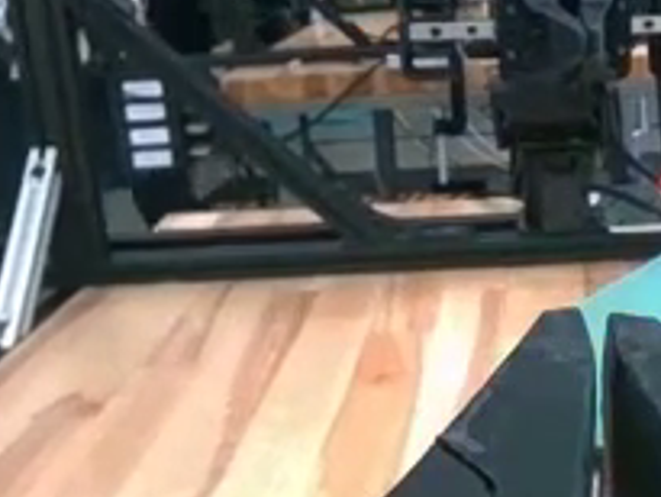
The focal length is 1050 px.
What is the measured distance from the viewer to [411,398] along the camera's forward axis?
58.2 cm

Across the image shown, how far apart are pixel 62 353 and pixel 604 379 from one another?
651mm

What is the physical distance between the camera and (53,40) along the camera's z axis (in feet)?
2.541

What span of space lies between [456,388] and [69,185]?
36.1 cm

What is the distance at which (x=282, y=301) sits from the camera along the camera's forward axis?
0.756 meters

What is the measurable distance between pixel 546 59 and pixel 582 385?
53.2 centimetres

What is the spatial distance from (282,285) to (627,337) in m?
0.694

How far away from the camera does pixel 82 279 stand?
83.2 centimetres

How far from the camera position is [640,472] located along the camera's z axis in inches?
3.38

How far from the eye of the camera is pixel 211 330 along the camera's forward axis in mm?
718

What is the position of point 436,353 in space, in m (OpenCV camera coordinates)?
(0.066, 0.063, 0.635)

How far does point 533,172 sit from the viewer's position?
2.489 feet

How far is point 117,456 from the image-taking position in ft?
1.853

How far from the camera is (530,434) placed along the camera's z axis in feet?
0.248

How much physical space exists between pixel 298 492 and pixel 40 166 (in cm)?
38.9

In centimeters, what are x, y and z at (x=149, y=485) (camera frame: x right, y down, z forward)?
(-8.3, 11.3, 53.1)

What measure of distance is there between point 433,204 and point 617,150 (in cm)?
19.3

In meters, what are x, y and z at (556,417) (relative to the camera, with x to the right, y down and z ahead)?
(0.017, 0.013, 0.079)
